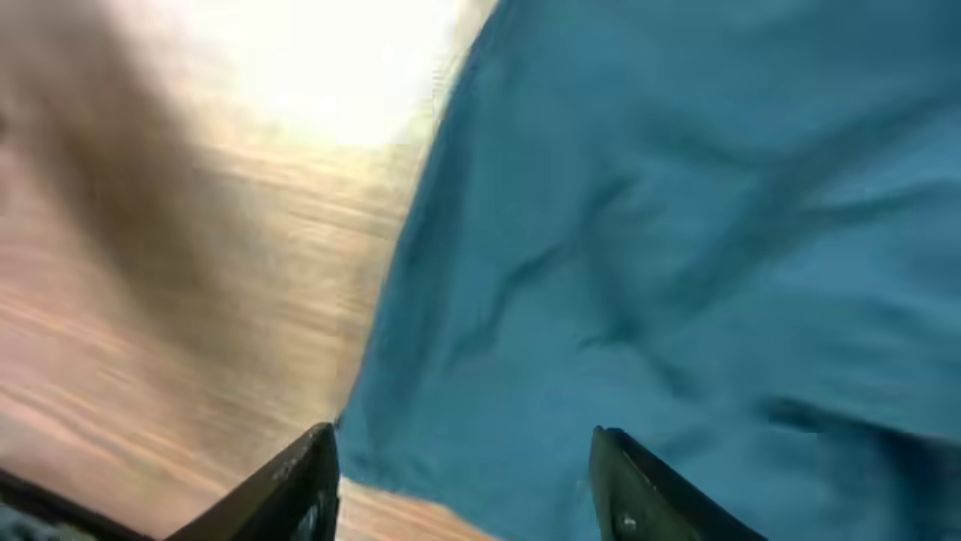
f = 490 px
How far ahead along the tool axis is the cloth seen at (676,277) from the TCP?
(A) 10.7 centimeters
(B) 6.2 centimeters
Answer:
(A) 10.7 centimeters
Give me the side offset to the cloth, measured from the fingertips.
(A) right: 8.1 centimeters
(B) left: 8.1 centimeters
Answer:
(A) right: 8.1 centimeters
